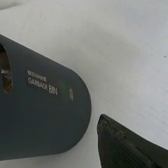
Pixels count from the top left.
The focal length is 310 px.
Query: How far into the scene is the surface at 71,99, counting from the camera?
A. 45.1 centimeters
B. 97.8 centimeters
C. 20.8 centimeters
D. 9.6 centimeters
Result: A.
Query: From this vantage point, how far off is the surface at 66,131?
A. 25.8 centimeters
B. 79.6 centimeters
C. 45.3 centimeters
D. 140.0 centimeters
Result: C.
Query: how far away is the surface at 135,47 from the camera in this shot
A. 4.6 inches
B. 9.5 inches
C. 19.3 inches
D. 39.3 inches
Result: C.
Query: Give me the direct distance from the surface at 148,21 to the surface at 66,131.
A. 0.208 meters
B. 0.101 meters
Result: A.
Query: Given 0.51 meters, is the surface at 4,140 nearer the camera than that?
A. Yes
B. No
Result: A.
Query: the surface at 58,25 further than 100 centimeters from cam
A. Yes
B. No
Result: B.
